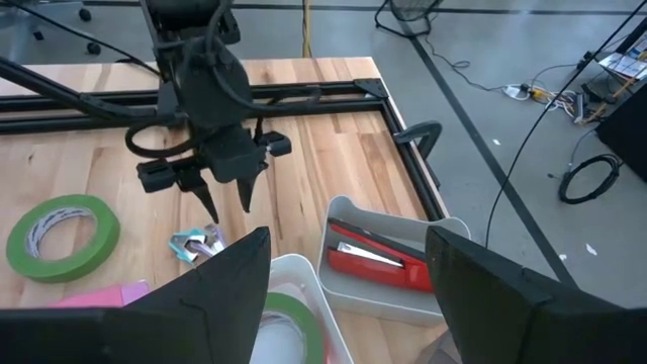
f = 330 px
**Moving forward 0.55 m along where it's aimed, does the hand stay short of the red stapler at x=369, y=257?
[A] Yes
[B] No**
[B] No

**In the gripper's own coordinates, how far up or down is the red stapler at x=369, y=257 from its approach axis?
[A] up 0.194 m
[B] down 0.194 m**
[B] down 0.194 m

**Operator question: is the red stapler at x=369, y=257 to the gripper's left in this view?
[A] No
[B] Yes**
[A] No

